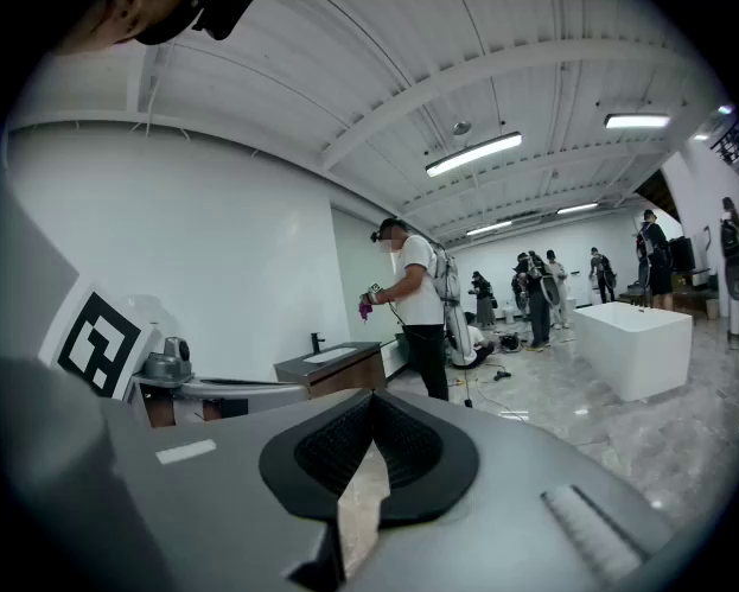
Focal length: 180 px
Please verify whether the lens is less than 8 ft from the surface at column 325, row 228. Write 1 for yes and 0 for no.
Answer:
1
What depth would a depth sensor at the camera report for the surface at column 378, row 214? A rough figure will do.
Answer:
9 ft
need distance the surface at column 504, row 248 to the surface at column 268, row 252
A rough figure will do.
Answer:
14 ft
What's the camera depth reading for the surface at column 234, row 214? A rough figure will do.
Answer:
4 ft
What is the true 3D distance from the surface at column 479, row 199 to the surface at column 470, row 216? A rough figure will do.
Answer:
2 ft
